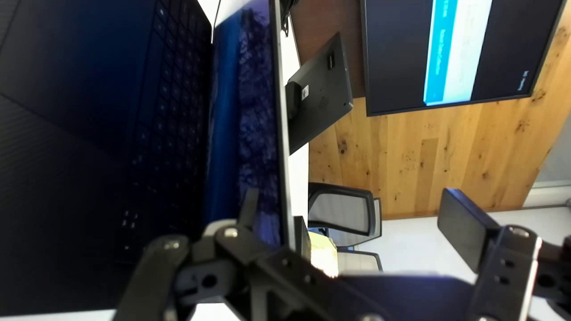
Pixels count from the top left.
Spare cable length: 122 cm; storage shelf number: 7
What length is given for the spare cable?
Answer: The spare cable's length is given as 122 cm.
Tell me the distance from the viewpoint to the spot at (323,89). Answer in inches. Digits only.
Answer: 26.0
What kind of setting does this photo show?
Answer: An office or meeting room
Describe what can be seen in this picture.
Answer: A sideways view of an office-like room shows a dark laptop close to the camera, black gripper parts along the bottom edge, a large screen on a wood-panelled wall, and mesh-backed chairs.
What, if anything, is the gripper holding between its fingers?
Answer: The gripper doesn't appear to be holding anything.
